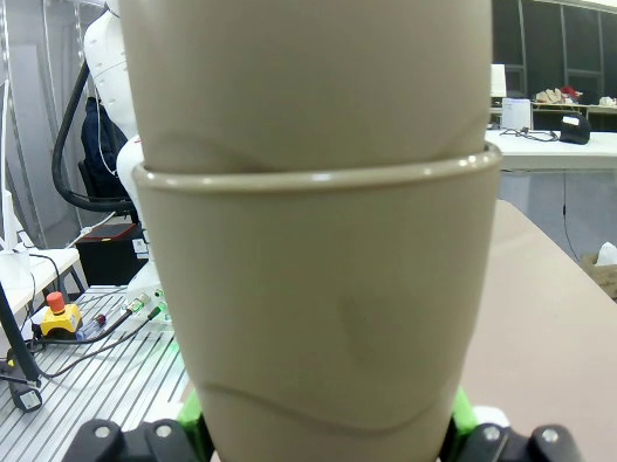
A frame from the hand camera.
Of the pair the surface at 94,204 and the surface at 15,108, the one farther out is the surface at 15,108.
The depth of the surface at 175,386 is 67.2 centimeters.
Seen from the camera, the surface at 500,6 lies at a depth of 495.9 centimeters.
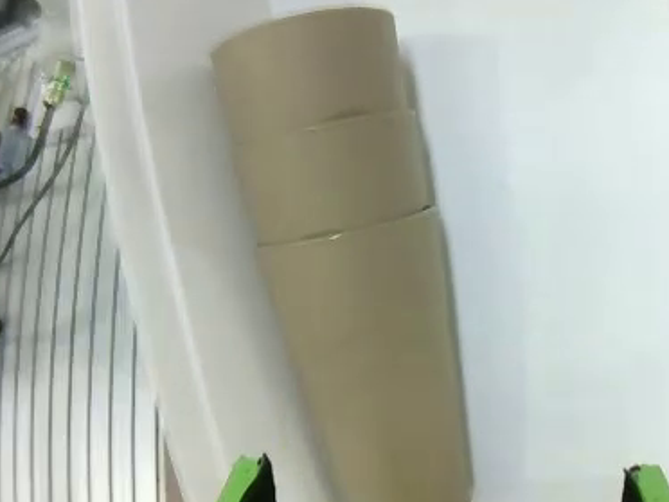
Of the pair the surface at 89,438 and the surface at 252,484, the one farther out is the surface at 89,438.
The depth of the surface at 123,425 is 62.9 centimeters.
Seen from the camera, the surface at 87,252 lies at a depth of 71.1 centimeters.
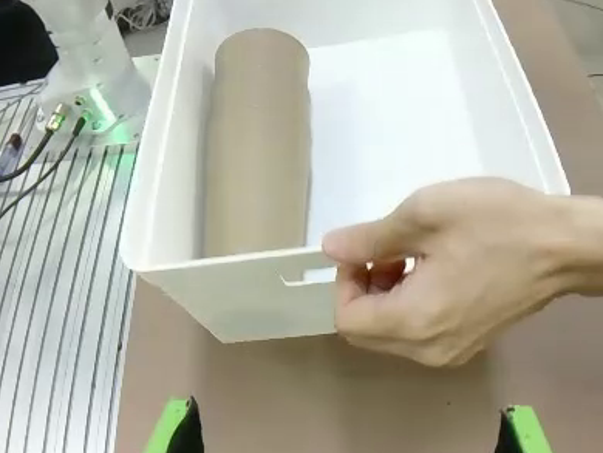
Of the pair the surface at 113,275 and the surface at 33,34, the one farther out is the surface at 33,34.
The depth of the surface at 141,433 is 49.3 centimeters.
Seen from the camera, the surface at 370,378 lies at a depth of 50.4 centimeters.
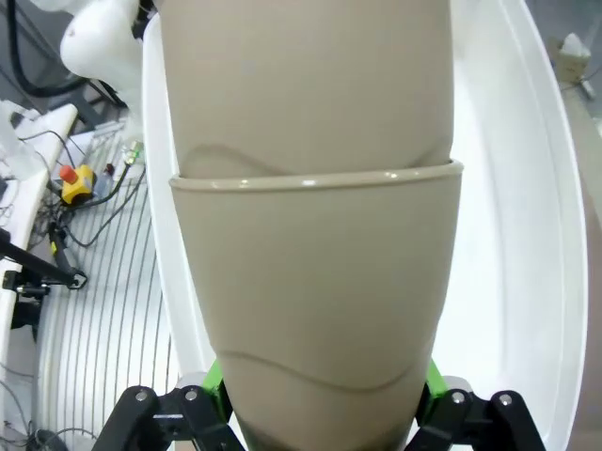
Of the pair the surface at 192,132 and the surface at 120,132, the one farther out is the surface at 120,132.
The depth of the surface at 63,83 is 51.4 centimeters.
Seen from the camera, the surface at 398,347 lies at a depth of 7.3 centimeters.
